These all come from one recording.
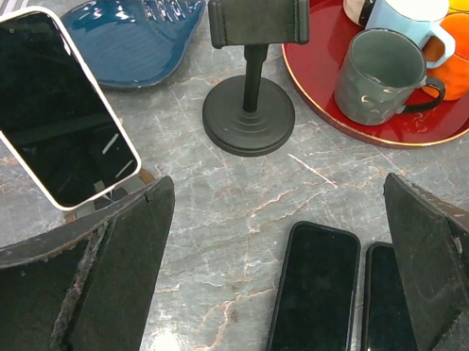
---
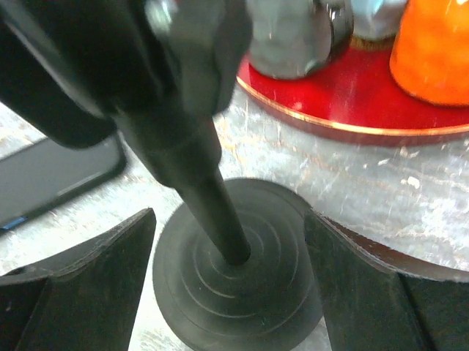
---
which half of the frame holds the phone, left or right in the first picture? Left
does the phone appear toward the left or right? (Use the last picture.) Left
